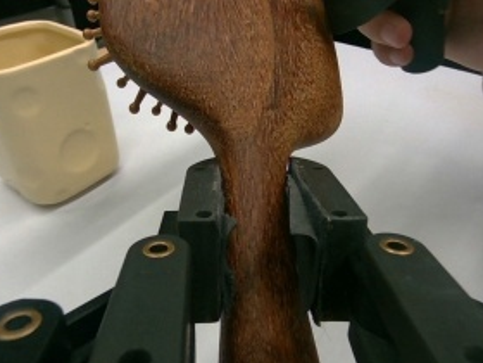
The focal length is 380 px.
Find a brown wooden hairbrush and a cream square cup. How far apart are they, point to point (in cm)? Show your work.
Brown wooden hairbrush: at (230, 57), depth ≈ 9.2 cm
Cream square cup: at (31, 95), depth ≈ 23.0 cm
Gap in the image plane ≈ 12.6 cm
Depth gap = 23.0 − 9.2 = 13.8 cm
Straight-line distance = √(gap in the image plane² + depth gap²) = √(12.6² + 13.8²) = 18.7 cm
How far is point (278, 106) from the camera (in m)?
0.093
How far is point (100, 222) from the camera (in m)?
0.281
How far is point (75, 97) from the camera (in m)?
0.253
